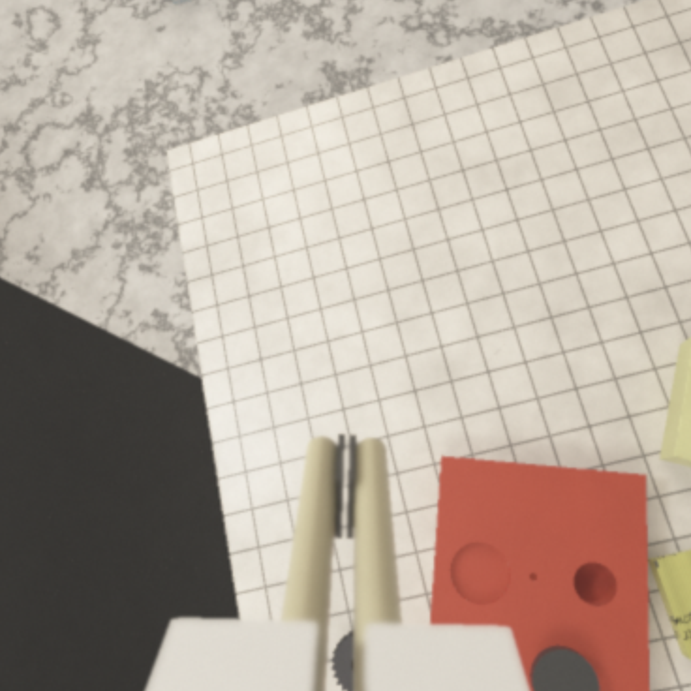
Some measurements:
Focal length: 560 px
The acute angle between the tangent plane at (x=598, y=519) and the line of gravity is 90 deg.
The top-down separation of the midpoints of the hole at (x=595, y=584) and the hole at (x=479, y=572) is 7.5 cm.
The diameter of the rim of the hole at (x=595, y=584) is 2.8 cm.
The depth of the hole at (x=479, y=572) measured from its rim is 0.5 cm.
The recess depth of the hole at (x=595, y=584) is 1.8 cm.
